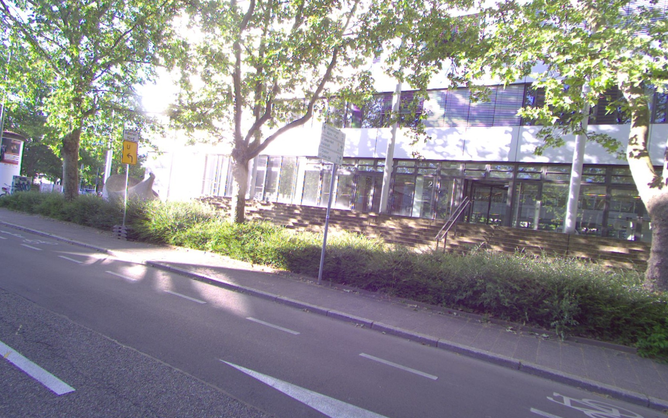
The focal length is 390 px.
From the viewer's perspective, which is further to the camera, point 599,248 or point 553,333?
point 599,248

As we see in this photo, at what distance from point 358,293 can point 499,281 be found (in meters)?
2.90

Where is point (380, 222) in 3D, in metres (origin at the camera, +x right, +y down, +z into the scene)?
(2.07, 0.56, 17.57)

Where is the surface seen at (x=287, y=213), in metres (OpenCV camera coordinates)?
(-2.38, 0.24, 19.78)

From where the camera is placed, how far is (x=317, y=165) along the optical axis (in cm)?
2651

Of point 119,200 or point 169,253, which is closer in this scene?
point 169,253

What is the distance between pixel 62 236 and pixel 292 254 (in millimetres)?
7942

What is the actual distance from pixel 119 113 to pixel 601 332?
63.7 feet

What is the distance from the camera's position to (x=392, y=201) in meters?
22.7

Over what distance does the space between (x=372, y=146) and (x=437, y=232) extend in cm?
885

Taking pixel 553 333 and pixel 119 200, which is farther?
pixel 119 200

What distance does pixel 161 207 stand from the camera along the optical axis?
1315 centimetres

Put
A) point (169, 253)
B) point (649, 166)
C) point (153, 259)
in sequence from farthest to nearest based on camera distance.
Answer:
1. point (169, 253)
2. point (153, 259)
3. point (649, 166)

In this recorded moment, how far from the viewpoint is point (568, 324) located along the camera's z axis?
6940 mm

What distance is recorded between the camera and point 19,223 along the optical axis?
46.8 feet

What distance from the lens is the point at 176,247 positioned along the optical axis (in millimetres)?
12054

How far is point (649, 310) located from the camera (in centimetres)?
645

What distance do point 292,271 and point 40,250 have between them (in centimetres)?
616

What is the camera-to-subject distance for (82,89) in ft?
50.4

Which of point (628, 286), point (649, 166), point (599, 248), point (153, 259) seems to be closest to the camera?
point (628, 286)

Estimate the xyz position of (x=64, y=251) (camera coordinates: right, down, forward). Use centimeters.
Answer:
(-691, 104, 985)

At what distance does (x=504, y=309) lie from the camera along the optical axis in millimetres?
7489

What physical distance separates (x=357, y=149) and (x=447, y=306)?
16.7m
